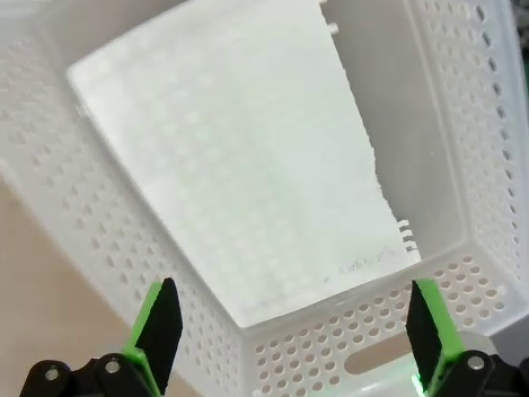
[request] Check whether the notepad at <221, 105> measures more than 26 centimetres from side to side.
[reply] Nope.
